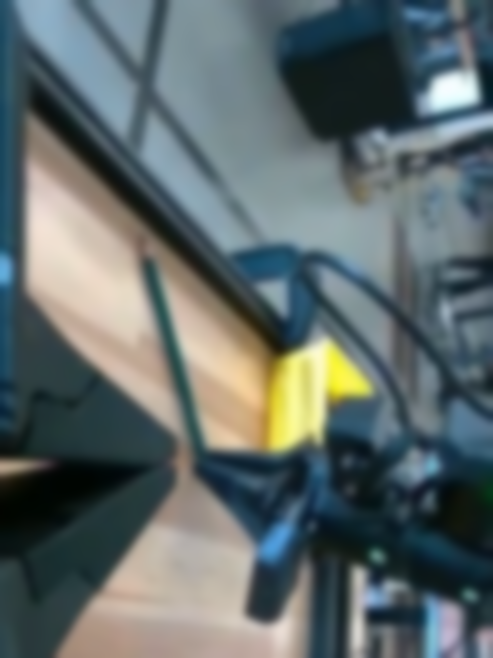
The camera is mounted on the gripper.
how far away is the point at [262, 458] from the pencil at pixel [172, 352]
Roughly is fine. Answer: 0.1 m
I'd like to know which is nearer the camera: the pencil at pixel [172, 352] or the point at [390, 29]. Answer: The pencil at pixel [172, 352]
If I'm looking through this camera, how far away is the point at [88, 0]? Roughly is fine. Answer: 1.9 m
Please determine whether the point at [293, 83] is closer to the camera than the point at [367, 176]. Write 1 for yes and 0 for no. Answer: 1
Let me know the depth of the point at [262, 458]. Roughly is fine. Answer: 0.4 m
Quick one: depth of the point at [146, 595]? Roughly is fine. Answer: 0.4 m
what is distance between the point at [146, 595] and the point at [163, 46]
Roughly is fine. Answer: 2.2 m
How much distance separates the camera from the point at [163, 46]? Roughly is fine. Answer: 2.2 m
